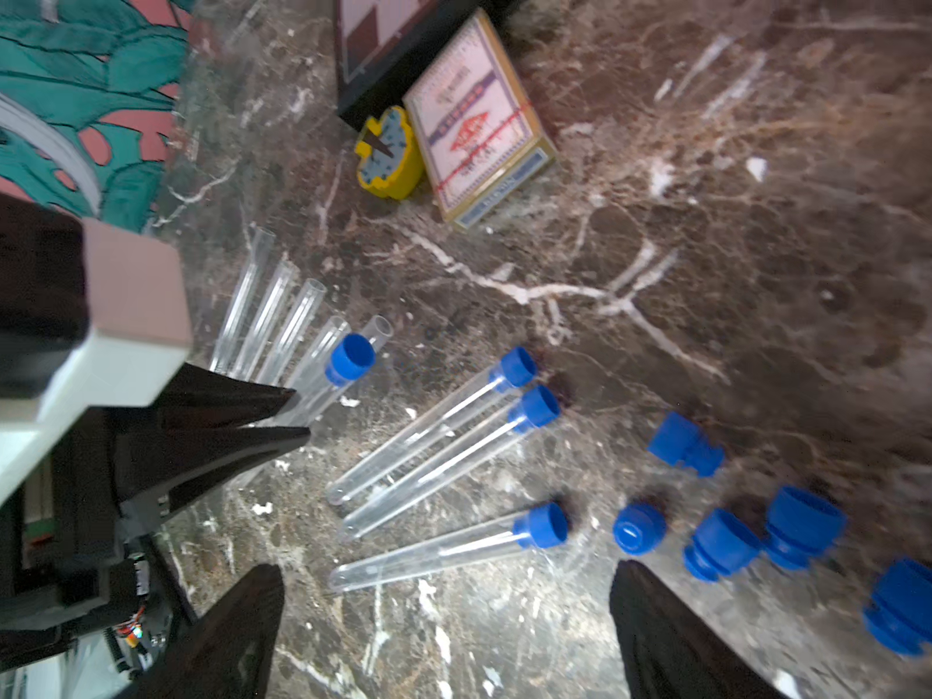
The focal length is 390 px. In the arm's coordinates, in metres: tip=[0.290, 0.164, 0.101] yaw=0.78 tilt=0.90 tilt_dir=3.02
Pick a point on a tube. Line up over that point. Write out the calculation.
Tube: at (533, 411)
Spot straight below the gripper: (571, 528)
Error right in the image ≈ -0.010 m
Error up in the image ≈ 0.044 m
Image right, in the arm's axes = (cos(yaw), sin(yaw)) = (cos(0.78), sin(0.78)) = (0.711, 0.703)
Image up, in the arm's axes = (-sin(yaw), cos(yaw)) = (-0.703, 0.711)
Move = error right × image right + error up × image up = -0.010 × (0.711, 0.703) + 0.044 × (-0.703, 0.711) = (-0.038, 0.024) m
Goal = tip + move = (0.290, 0.164) + (-0.038, 0.024) = (0.252, 0.188) m
Length of the move = √((-0.038)² + 0.024²) = 0.045 m
Lined up already (within 0.02 m)? 0.045 ≥ 0.02, so no
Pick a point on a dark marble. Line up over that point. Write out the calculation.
Dark marble: at (808, 321)
Spot straight below the gripper: (571, 528)
Error right in the image ≈ 0.081 m
Error up in the image ≈ 0.069 m
Image right, in the arm's axes = (cos(yaw), sin(yaw)) = (cos(0.78), sin(0.78)) = (0.711, 0.703)
Image up, in the arm's axes = (-sin(yaw), cos(yaw)) = (-0.703, 0.711)
Move = error right × image right + error up × image up = 0.081 × (0.711, 0.703) + 0.069 × (-0.703, 0.711) = (0.009, 0.106) m
Goal = tip + move = (0.290, 0.164) + (0.009, 0.106) = (0.299, 0.270) m
Length of the move = √(0.009² + 0.106²) = 0.106 m
Lined up already (within 0.02 m)? 0.106 ≥ 0.02, so no
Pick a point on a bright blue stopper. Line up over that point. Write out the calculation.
Bright blue stopper: at (804, 525)
Spot straight below the gripper: (571, 528)
Error right in the image ≈ 0.072 m
Error up in the image ≈ 0.010 m
Image right, in the arm's axes = (cos(yaw), sin(yaw)) = (cos(0.78), sin(0.78)) = (0.711, 0.703)
Image up, in the arm's axes = (-sin(yaw), cos(yaw)) = (-0.703, 0.711)
Move = error right × image right + error up × image up = 0.072 × (0.711, 0.703) + 0.010 × (-0.703, 0.711) = (0.044, 0.058) m
Goal = tip + move = (0.290, 0.164) + (0.044, 0.058) = (0.334, 0.222) m
Length of the move = √(0.044² + 0.058²) = 0.073 m
Lined up already (within 0.02 m)? 0.073 ≥ 0.02, so no
